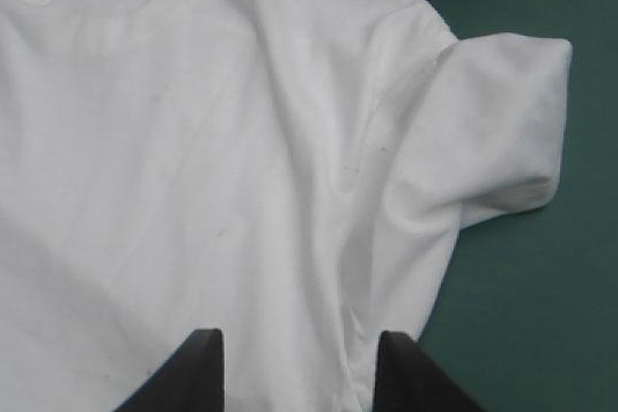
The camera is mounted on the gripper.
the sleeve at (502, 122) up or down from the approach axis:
up
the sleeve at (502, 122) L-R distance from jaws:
10 cm to the right
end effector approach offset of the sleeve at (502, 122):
17 cm
